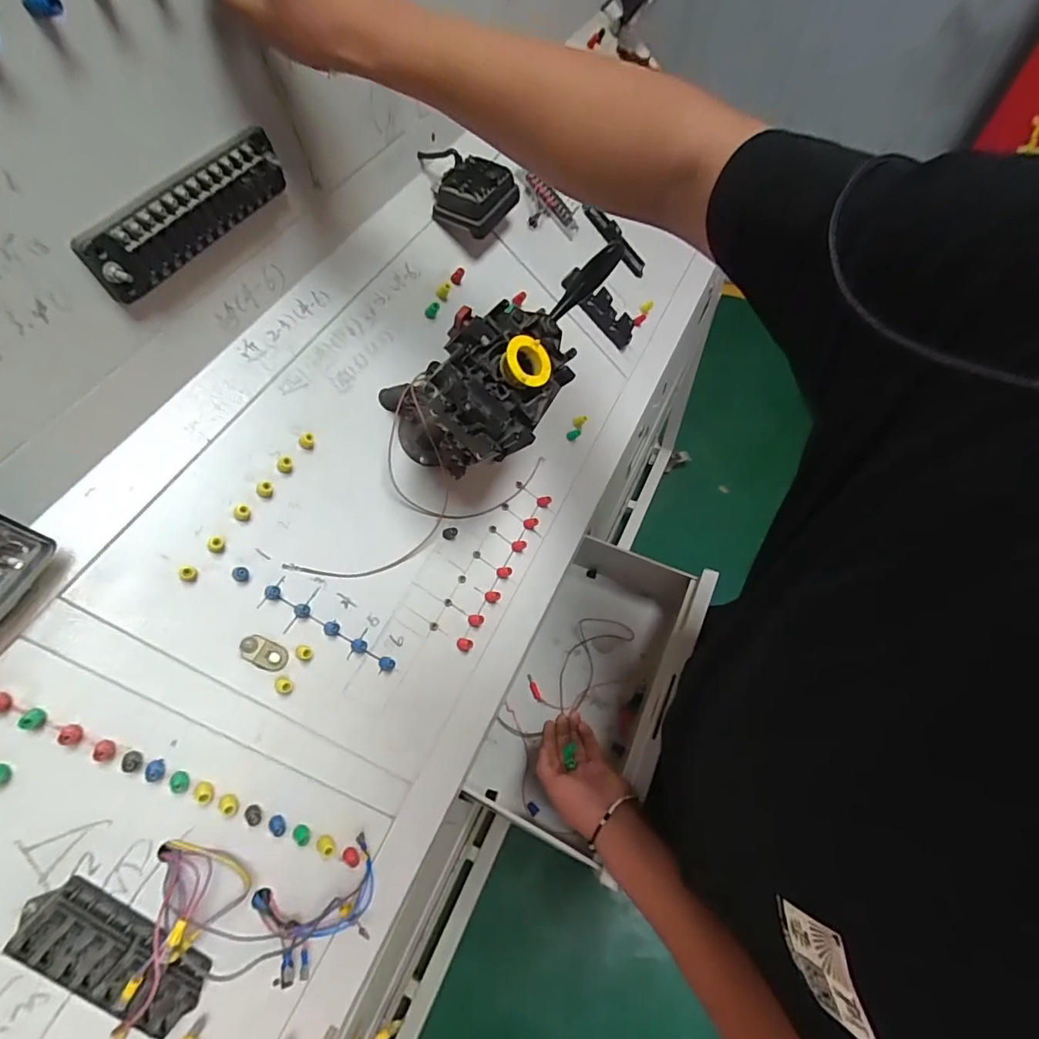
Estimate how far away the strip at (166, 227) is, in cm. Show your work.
Edges: (94, 276), (278, 159)
Physical size: about 17.9 cm
Size in pixels = sqrt((278 - 94)^2 + (276 - 159)^2) = 218 px
Focal length: about 500 px
Depth = focal length * physical size / size in pixels = 500 * 17.9 / 218 = 41.1 cm
